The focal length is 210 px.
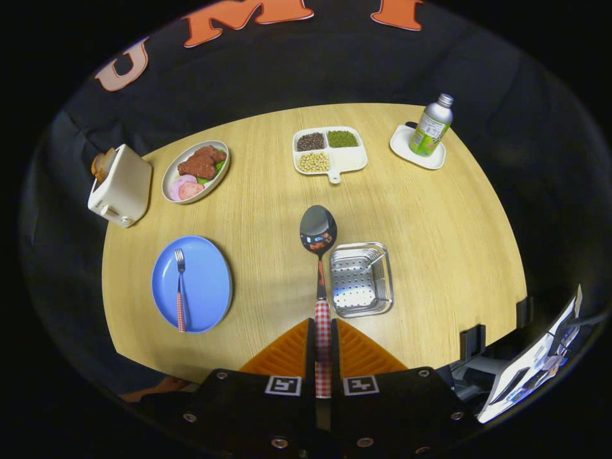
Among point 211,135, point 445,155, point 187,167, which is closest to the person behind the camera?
point 445,155

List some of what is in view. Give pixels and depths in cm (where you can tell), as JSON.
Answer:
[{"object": "round wooden table", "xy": [439, 255], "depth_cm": 30.7}, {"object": "white toaster", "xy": [120, 186]}, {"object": "spoon", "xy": [319, 237]}, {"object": "wire cutlery holder", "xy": [361, 279]}, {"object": "blue plate", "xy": [191, 284], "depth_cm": 35.0}, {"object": "white coaster", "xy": [404, 148], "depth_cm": 39.8}]

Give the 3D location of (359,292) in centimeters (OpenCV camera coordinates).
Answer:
(8.3, 11.3, 30.4)

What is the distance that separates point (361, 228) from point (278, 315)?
0.720 feet

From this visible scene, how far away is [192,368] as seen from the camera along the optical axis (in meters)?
0.29

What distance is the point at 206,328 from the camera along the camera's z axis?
0.966 ft

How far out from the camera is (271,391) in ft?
0.17

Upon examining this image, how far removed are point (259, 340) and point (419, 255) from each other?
319 millimetres

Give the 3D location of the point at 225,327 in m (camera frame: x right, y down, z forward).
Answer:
(-0.150, 0.199, 0.319)

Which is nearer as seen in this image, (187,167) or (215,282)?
(215,282)

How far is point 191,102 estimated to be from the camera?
0.50 metres

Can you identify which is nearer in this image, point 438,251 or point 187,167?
point 438,251

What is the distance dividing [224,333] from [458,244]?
0.47 meters

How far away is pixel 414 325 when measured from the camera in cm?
27.1

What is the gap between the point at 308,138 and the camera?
44.4 centimetres

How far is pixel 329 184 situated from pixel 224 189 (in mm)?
231

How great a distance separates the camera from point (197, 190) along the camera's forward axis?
0.43m

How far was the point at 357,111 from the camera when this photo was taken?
18.93 inches
